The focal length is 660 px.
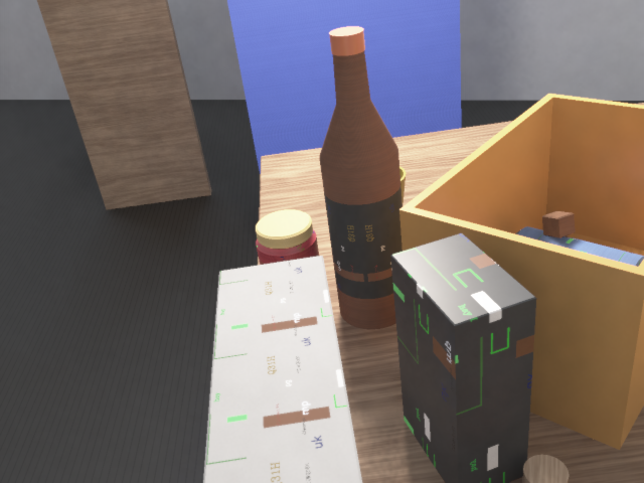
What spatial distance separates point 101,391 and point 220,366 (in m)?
1.74

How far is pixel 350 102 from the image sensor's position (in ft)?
1.95

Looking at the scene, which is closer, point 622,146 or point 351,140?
point 351,140

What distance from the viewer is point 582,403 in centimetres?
53.6

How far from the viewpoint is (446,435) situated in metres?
0.49

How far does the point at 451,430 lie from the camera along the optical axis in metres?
0.48

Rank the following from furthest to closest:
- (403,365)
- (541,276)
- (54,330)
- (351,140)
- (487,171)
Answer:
(54,330) → (487,171) → (351,140) → (403,365) → (541,276)

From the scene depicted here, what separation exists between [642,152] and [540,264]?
0.29 metres

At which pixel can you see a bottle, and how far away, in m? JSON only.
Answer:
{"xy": [360, 190], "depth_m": 0.615}

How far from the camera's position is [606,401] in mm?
519

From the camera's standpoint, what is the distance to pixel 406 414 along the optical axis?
1.890 ft

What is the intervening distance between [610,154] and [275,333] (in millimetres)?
574

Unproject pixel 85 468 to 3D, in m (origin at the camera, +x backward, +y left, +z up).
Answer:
(-1.637, 0.584, -0.559)

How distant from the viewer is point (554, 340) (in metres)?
0.52

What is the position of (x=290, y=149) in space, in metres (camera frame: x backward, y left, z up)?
(-1.957, 0.093, 0.271)

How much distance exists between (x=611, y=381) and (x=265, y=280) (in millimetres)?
324

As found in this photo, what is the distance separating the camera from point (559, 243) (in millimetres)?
670

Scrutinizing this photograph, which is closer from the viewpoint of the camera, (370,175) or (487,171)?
(370,175)

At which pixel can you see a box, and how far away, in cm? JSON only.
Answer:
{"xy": [465, 359], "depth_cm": 43.7}

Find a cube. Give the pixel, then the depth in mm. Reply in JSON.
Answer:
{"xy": [558, 224], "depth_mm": 663}
